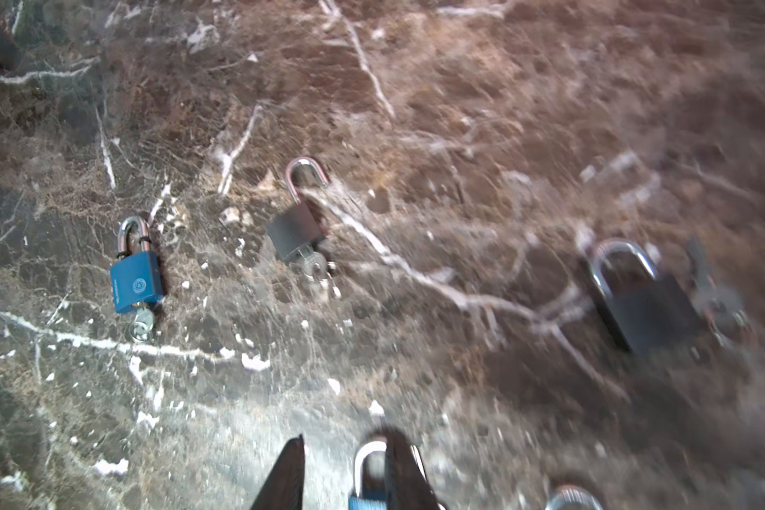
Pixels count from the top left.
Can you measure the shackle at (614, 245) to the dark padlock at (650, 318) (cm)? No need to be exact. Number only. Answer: 4
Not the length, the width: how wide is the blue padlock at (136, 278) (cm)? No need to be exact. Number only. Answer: 4
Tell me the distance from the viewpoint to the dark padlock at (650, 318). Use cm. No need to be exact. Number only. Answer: 14
